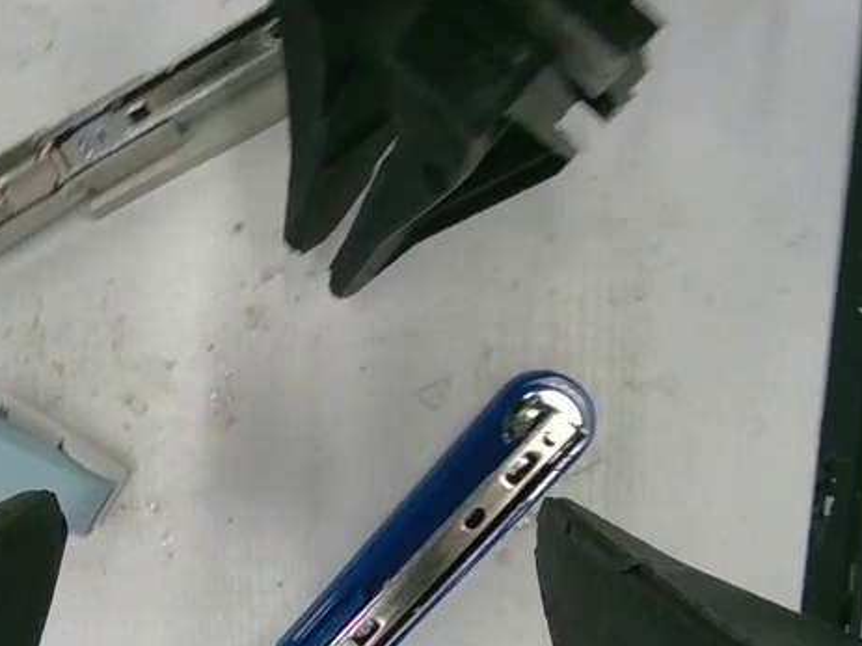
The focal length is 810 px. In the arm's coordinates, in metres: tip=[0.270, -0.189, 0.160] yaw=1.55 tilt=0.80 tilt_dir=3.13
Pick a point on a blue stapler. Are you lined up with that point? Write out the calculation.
Blue stapler: at (524, 440)
Going straight down, the gripper lands at: (318, 431)
Offset right in the picture ≈ 0.072 m
Offset up in the picture ≈ 0.000 m
Picture right, in the arm's axes = (cos(yaw), sin(yaw)) = (cos(1.55), sin(1.55)) = (0.021, 1.000)
Picture up, in the arm's axes = (-sin(yaw), cos(yaw)) = (-1.000, 0.021)
Move = offset right × picture right + offset up × picture up = 0.072 × (0.021, 1.000) + 0.000 × (-1.000, 0.021) = (0.002, 0.072) m
Target = tip + move = (0.270, -0.189) + (0.002, 0.072) = (0.272, -0.117) m
Length of the move = √(0.002² + 0.072²) = 0.072 m
Lined up (within 0.02 m)? 0.072 ≥ 0.02, so no
